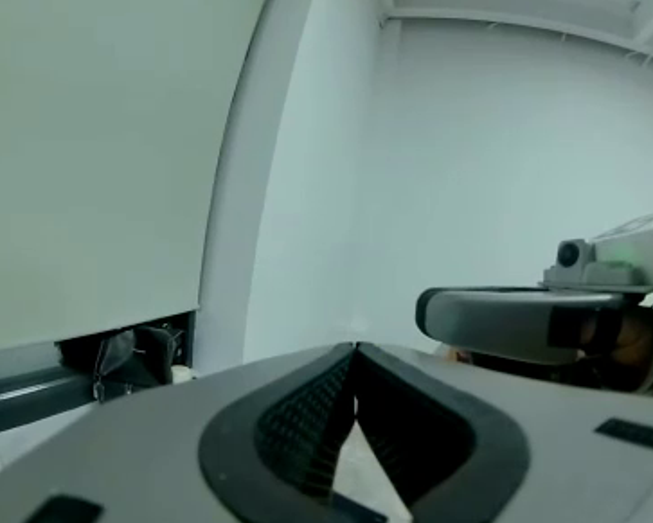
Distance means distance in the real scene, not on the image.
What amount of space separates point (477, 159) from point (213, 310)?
5.456 feet

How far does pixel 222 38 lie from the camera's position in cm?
69.8

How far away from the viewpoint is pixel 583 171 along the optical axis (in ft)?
4.070

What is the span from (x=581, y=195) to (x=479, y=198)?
2.319ft

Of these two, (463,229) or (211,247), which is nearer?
(211,247)

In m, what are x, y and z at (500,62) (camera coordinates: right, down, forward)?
(1.193, -1.345, 1.327)

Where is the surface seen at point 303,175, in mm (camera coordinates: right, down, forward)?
(-97, -342, 1048)

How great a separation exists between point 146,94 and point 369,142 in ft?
4.634

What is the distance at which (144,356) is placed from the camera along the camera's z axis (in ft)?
2.379

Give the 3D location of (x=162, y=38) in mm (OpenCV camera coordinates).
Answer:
(-461, -571, 529)

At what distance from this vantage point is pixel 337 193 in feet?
4.669

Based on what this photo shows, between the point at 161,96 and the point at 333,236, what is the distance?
3.475ft

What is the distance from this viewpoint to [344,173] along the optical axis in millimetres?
1461

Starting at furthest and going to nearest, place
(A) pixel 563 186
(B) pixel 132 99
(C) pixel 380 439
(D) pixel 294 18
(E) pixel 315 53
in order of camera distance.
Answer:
(A) pixel 563 186
(E) pixel 315 53
(D) pixel 294 18
(B) pixel 132 99
(C) pixel 380 439

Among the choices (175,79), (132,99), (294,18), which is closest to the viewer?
(132,99)

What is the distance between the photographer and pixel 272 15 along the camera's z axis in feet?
2.601

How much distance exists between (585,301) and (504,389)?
0.064 m

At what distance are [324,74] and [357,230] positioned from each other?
1012 mm

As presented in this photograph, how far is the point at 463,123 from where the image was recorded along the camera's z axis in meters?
1.475

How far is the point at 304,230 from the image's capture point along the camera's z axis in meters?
1.165

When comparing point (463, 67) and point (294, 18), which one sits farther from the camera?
point (463, 67)

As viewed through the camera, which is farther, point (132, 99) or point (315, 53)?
point (315, 53)

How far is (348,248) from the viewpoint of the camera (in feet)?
5.821
